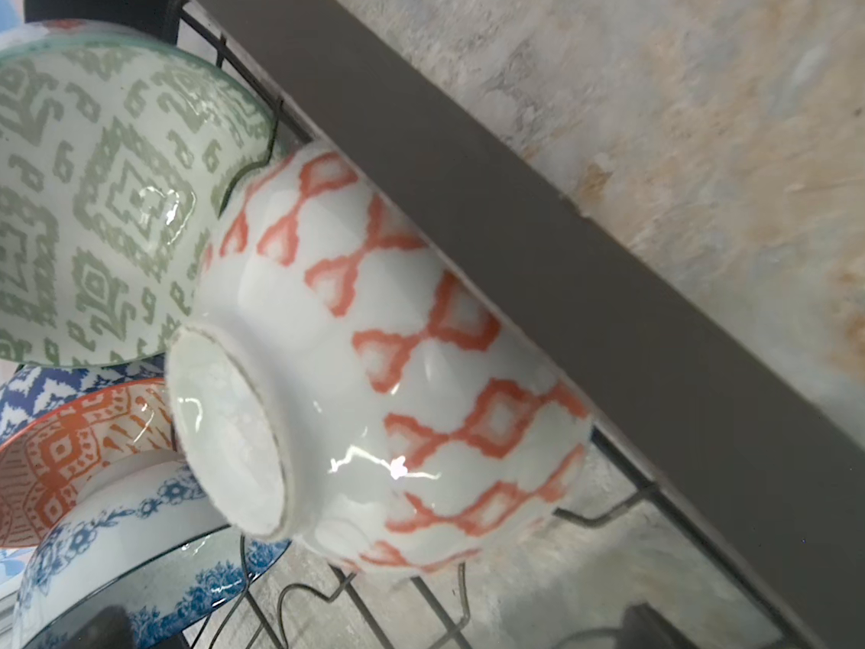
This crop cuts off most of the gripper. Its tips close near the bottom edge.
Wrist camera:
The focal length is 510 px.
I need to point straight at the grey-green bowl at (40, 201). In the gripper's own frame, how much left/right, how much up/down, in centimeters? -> left: 11.2 / up: 4.9
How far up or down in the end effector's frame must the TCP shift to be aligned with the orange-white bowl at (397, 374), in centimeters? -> up: 4.1
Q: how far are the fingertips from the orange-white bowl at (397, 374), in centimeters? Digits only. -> 4.5
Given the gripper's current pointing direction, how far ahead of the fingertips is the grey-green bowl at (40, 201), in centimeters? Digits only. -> 11.6
